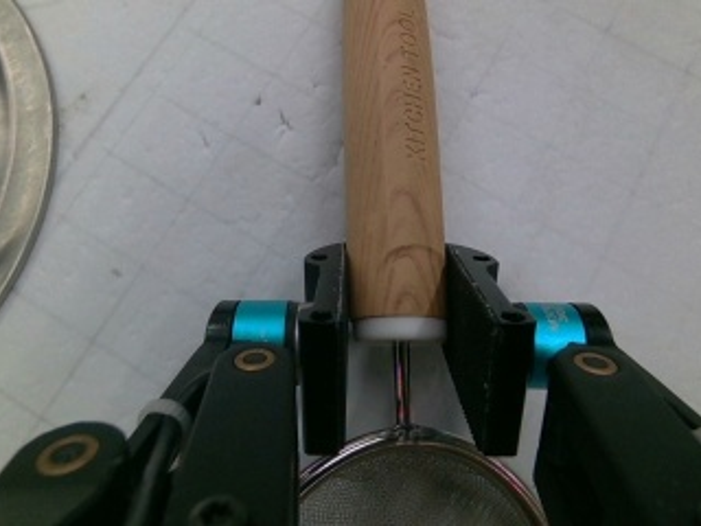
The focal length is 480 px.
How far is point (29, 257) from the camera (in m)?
0.11
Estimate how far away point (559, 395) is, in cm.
6.5
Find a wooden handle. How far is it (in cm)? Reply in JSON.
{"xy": [391, 115], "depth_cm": 8.8}
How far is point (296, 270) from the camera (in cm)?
11.3
